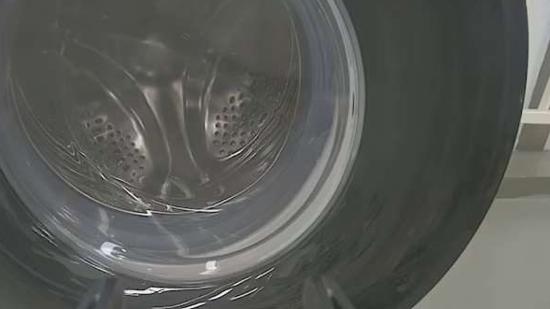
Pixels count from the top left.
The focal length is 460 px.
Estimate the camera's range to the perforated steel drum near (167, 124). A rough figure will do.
Around 44 cm
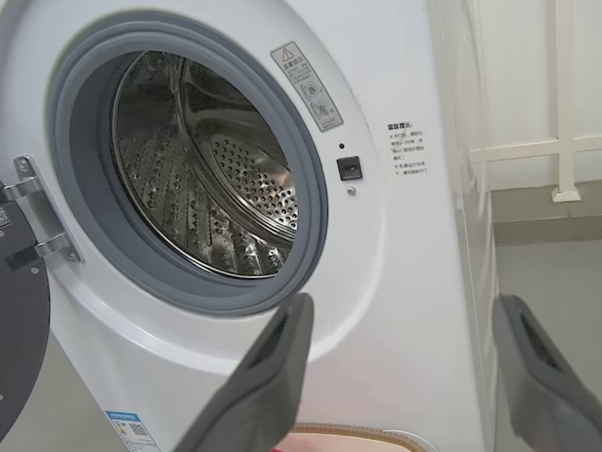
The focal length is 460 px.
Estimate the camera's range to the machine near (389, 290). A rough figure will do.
Around 46 cm
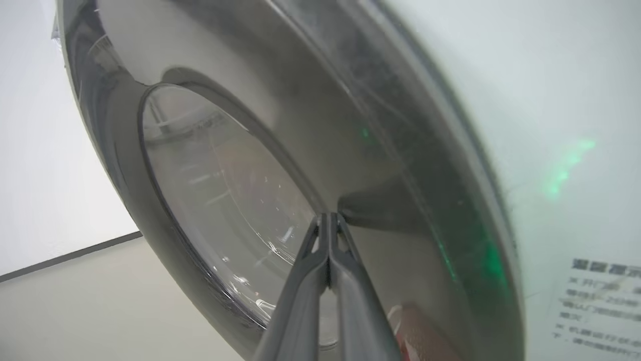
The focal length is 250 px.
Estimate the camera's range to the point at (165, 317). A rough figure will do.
Around 80 cm
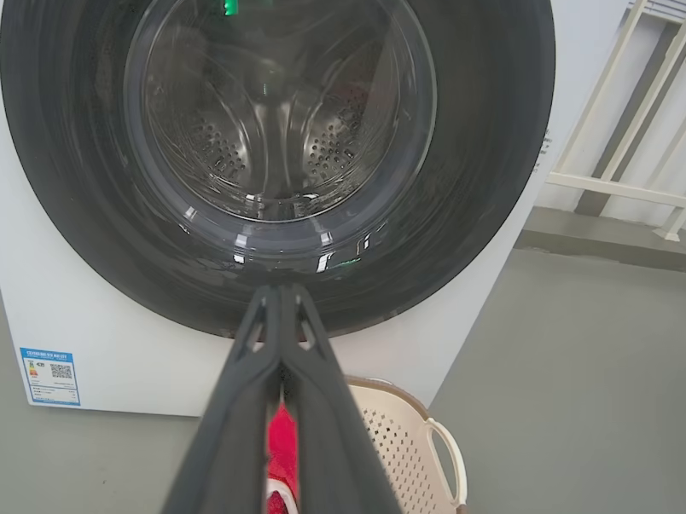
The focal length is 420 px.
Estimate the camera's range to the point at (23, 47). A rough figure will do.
Around 29 cm
